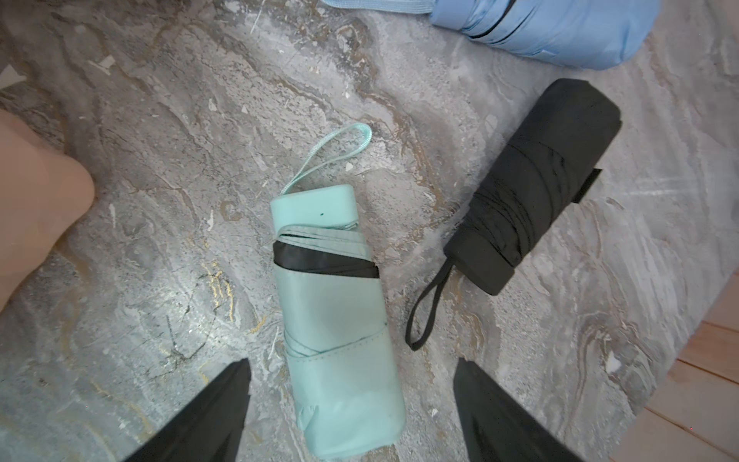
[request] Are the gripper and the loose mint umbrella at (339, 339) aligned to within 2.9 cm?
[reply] No
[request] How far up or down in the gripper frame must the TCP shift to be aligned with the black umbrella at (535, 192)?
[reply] In the eye-in-hand camera, the up/down gap between the gripper's aim and the black umbrella at (535, 192) is 2.7 cm up.
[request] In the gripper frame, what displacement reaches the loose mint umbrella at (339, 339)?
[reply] In the end effector's own frame, reaching the loose mint umbrella at (339, 339) takes a move of 1.0 cm to the left, 3.9 cm down and 5.0 cm forward.
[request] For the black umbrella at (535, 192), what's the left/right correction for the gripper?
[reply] I need to move sideways to line up with the black umbrella at (535, 192), and the move is 12.8 cm to the right.
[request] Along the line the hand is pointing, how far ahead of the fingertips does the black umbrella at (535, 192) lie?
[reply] The along-axis distance from the fingertips to the black umbrella at (535, 192) works out to 11.4 cm.
